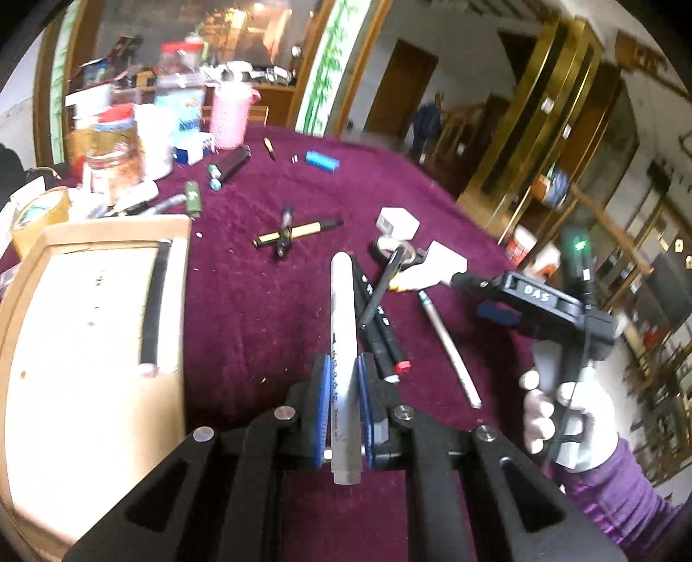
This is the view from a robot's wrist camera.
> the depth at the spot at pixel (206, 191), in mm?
325 millimeters
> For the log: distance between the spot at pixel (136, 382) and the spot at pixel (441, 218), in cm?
53.5 centimeters
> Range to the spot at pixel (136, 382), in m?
0.139 meters
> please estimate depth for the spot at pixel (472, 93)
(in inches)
134.7 inches
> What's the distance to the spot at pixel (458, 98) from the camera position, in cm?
369.0 centimeters
